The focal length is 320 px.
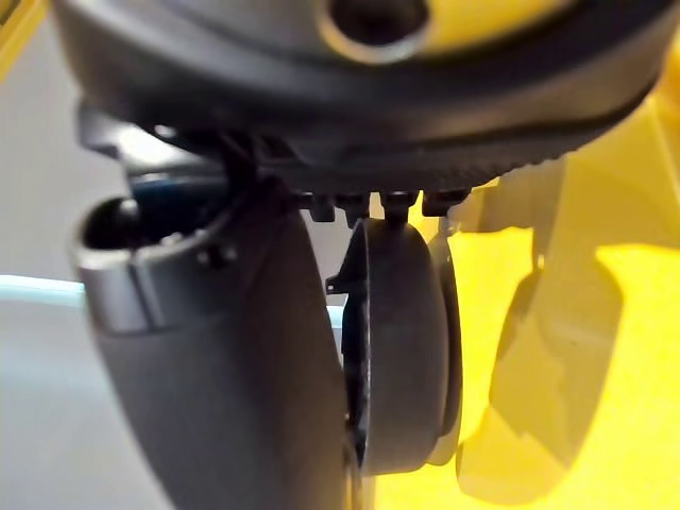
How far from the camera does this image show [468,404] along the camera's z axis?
132 mm

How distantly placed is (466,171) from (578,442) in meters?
0.105

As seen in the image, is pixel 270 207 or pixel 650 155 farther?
pixel 650 155

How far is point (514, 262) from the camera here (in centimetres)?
13.0

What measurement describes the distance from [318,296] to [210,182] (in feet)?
0.099

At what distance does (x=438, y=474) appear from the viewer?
0.436 feet

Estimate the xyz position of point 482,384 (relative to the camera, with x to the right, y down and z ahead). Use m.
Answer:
(0.055, 0.049, 0.130)

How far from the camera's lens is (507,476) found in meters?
0.119

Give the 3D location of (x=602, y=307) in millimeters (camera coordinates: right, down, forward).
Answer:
(89, 16, 112)

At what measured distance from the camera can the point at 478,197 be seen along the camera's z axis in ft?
0.471

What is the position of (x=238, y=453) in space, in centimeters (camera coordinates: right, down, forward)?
(-1.6, 2.9, 4.9)

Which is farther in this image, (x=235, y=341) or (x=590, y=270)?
(x=590, y=270)

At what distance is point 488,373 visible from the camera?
13.0 cm

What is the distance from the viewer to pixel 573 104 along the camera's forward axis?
4.9 centimetres

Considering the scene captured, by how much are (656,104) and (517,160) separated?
0.307ft

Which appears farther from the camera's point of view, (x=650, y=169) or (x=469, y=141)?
(x=650, y=169)

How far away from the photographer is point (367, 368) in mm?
118

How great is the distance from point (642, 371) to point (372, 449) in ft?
0.300

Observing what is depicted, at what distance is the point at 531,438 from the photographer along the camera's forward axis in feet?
0.385

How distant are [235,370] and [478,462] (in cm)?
12.3

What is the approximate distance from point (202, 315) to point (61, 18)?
45 mm
